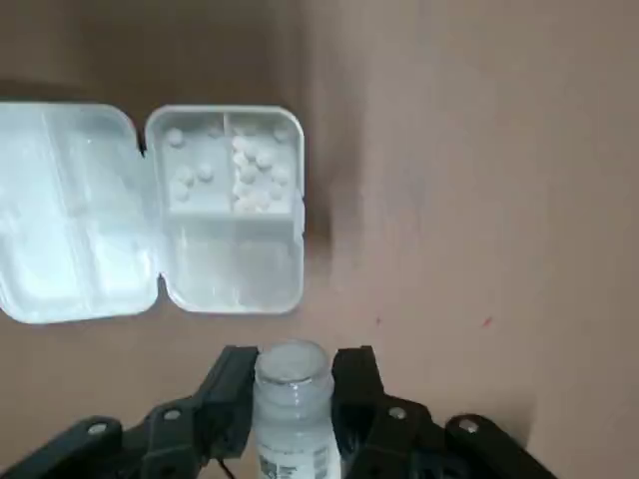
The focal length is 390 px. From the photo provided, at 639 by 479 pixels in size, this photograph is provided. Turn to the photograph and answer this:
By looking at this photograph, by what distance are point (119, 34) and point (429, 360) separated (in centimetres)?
26.6

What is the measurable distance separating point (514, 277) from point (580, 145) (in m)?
0.089

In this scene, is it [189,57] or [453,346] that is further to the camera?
[453,346]

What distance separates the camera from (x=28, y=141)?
0.172m

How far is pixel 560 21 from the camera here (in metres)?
0.194

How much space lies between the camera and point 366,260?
0.777 ft

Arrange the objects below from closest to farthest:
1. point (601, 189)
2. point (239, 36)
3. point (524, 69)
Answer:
point (239, 36) < point (524, 69) < point (601, 189)

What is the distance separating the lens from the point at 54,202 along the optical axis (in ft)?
0.610

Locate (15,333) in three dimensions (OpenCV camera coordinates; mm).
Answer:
(-183, 54, 228)

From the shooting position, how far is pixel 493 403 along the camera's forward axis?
30.0 cm

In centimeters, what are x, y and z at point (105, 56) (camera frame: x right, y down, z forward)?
(-10.1, -8.7, 17.8)

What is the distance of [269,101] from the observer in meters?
0.194

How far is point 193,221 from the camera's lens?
0.650 feet

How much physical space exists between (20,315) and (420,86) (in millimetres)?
239

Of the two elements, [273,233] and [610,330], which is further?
[610,330]

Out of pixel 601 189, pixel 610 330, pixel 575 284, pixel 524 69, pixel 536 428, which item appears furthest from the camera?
pixel 536 428

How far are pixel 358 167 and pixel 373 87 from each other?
1.64 inches

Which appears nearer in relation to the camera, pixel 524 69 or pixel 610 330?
pixel 524 69

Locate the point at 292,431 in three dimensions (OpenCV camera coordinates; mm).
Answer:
(-9, 58, 118)

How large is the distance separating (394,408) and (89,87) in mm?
193

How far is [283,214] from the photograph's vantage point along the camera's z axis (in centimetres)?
19.7

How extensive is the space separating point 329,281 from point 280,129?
0.328ft

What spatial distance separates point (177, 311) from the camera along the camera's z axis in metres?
0.236
